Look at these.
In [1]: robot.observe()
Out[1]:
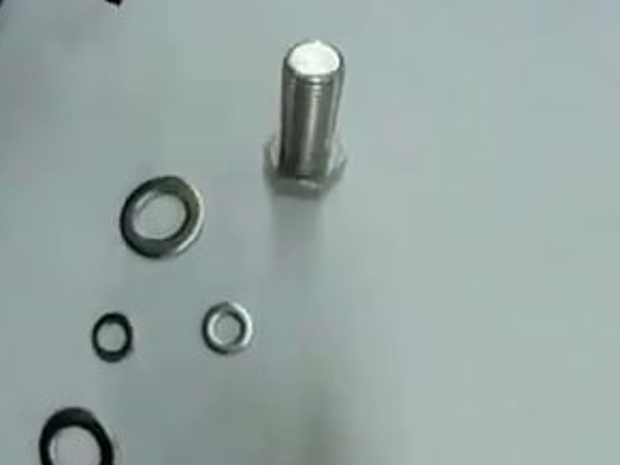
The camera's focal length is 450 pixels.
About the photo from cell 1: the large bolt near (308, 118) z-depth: 145 mm
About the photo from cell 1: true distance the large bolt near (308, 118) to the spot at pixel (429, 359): 99 mm
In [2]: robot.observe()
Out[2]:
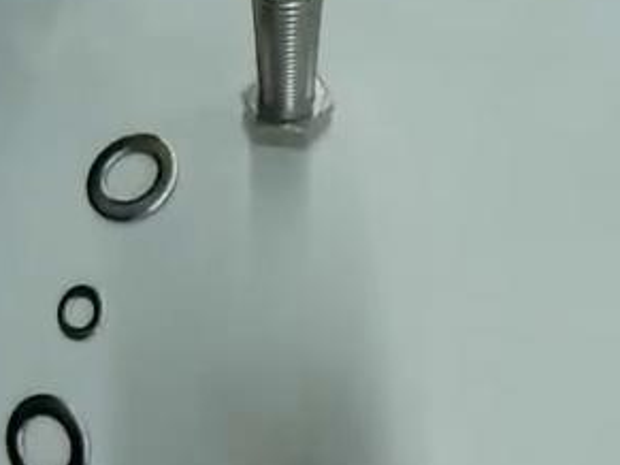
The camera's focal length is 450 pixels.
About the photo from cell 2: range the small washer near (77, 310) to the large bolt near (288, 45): 109 mm
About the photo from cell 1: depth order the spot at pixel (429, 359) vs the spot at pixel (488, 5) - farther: The spot at pixel (488, 5)
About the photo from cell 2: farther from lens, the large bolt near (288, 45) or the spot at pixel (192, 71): The spot at pixel (192, 71)
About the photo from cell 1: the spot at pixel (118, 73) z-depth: 208 mm
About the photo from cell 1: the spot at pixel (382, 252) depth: 179 mm
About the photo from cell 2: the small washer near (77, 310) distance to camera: 139 mm
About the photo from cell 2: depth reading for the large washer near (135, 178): 157 mm
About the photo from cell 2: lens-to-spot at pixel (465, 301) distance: 146 mm
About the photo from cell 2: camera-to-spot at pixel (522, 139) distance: 171 mm
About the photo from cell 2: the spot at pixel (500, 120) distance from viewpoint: 174 mm
